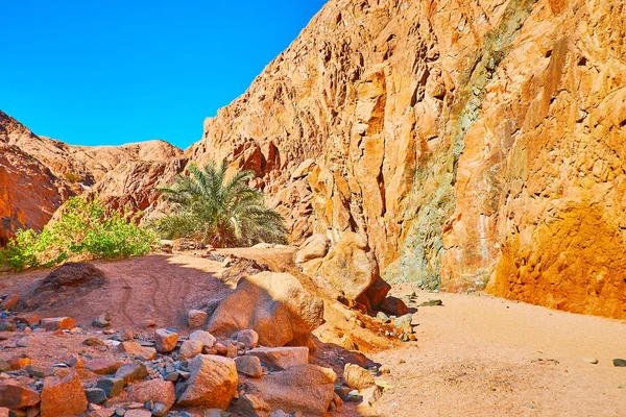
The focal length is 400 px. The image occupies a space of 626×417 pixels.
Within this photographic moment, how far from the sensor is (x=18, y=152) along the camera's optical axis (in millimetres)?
47375

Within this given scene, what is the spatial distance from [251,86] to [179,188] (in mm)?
35783

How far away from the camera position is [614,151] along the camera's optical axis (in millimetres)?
9633

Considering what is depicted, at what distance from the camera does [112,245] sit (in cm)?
958

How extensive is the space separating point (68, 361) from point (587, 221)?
10973 mm

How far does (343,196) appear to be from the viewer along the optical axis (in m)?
24.6

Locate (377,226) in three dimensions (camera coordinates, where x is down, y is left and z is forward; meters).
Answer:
(1.00, -3.51, 22.12)

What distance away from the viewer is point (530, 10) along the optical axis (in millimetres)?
15406

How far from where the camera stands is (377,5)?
33656mm

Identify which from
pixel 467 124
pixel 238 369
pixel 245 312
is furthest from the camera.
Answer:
pixel 467 124

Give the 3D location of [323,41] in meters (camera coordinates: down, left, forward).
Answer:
(-16.38, -1.07, 39.56)

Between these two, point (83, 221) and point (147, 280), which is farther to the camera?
point (83, 221)

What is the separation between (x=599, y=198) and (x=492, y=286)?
4.41 m

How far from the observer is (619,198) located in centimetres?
934

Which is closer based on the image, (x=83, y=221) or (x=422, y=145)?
(x=83, y=221)

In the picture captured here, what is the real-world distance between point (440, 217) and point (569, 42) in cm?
786

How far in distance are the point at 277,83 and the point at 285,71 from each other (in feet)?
11.7

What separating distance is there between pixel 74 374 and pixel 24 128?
76.3 metres

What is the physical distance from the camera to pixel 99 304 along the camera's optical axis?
20.1 ft

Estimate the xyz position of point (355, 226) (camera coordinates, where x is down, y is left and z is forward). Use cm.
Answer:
(109, -252, 2417)

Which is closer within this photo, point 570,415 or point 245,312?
point 570,415

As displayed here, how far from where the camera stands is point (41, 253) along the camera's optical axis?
9.77 m

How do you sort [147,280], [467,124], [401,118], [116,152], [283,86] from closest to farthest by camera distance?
[147,280] → [467,124] → [401,118] → [283,86] → [116,152]
